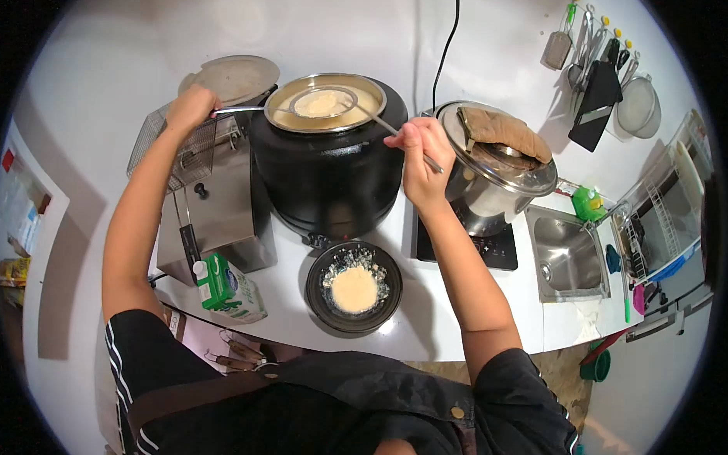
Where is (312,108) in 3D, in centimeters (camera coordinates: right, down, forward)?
(-8.7, -20.2, 36.1)

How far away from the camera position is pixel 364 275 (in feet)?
1.75

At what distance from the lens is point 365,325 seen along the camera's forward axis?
0.44m

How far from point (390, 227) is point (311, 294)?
0.28 meters

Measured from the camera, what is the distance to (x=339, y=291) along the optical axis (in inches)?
20.08

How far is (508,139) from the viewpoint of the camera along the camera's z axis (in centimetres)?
37.7

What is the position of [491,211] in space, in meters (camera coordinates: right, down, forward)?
(0.268, -0.035, 0.446)

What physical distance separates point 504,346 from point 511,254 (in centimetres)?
35.4

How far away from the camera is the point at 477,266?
0.957 ft

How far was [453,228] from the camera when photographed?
288 millimetres

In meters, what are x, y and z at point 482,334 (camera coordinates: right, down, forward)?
(0.161, 0.143, 0.268)

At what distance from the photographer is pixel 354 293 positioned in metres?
0.51

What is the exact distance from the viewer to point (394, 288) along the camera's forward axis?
0.49 meters

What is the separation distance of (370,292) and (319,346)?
17.4cm

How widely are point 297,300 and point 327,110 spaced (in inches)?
16.03

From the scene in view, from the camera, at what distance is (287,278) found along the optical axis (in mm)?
534

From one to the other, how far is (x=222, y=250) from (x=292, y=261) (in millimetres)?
175
